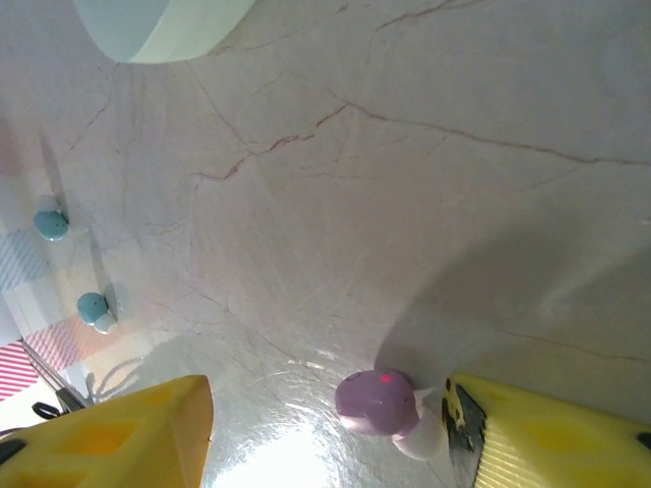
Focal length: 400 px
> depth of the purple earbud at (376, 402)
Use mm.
Around 93 millimeters
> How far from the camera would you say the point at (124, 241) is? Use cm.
Around 19.3 centimeters
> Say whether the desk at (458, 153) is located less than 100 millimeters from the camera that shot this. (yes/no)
Yes
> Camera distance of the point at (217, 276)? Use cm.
Around 14.5 centimeters
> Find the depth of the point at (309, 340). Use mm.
Around 121 millimeters
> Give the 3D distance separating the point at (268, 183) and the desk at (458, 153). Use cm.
Around 5.4 centimeters
